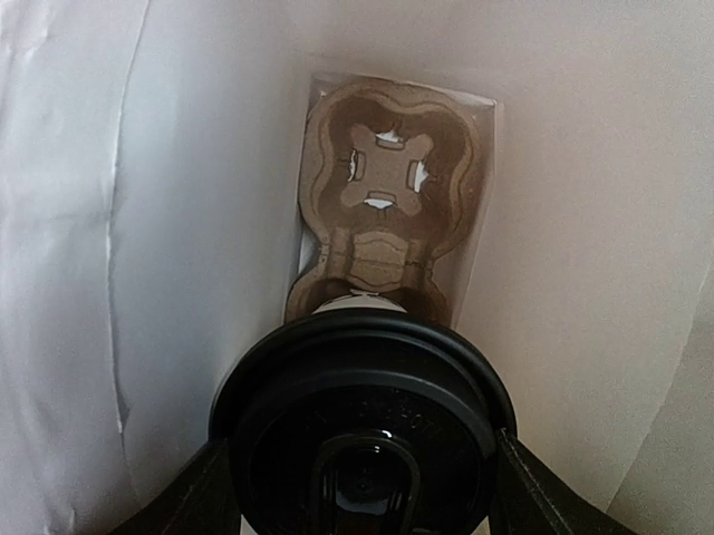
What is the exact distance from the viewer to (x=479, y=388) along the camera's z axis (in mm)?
89

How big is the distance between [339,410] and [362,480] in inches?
0.79

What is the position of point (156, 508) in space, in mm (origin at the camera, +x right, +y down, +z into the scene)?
(-41, 49, 58)

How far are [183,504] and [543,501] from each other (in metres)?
0.075

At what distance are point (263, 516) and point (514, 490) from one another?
6.4 centimetres

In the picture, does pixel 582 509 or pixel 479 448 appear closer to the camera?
pixel 582 509

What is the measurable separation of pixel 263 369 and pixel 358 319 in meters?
0.026

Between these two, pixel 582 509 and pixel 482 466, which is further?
pixel 482 466

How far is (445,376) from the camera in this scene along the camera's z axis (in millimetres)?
83

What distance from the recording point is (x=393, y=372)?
0.079 m

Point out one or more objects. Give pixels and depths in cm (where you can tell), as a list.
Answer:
- takeout coffee (363, 385): 7.9 cm
- brown cardboard cup carrier (385, 178)

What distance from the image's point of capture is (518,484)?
0.074m

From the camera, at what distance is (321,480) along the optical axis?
0.079m

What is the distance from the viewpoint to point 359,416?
0.080m

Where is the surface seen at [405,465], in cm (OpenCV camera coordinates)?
(1.1, 4.7, 8.0)

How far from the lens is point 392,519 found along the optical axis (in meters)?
0.081

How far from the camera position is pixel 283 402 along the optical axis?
7.8 centimetres

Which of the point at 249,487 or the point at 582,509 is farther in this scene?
the point at 249,487
